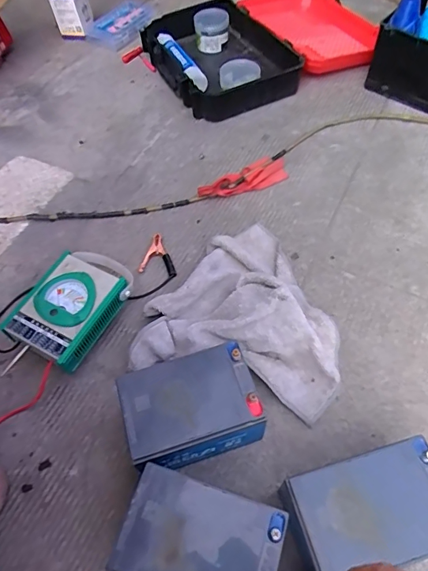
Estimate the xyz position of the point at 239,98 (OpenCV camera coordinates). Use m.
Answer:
(0.053, -0.393, 0.878)

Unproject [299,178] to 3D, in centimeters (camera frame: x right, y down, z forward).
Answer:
(15.8, -19.9, 77.8)

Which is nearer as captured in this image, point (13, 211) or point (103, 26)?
point (13, 211)

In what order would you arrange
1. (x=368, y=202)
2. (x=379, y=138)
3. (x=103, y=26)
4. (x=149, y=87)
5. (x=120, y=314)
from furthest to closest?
(x=103, y=26) → (x=149, y=87) → (x=379, y=138) → (x=368, y=202) → (x=120, y=314)

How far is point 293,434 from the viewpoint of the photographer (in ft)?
1.736

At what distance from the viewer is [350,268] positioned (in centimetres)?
66.7

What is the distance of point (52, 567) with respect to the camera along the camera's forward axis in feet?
1.516

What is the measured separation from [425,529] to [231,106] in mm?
795

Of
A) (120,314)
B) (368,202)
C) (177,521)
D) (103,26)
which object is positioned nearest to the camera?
(177,521)

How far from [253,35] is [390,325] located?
84.3 centimetres

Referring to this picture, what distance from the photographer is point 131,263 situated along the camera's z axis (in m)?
0.683

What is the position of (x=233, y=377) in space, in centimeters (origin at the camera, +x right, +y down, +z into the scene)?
(2.2, 10.3, 47.0)

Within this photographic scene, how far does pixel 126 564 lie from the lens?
0.379 meters

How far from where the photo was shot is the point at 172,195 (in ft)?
2.476

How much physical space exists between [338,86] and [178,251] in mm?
577

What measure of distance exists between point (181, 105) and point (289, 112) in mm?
229

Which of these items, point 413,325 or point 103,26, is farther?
point 103,26

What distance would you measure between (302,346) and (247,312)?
8.5cm

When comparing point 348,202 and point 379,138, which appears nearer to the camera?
point 348,202

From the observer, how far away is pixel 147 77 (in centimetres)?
98.3

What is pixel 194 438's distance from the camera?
1.456 ft

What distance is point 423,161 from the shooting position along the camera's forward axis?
795 mm

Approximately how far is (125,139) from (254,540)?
0.754 m
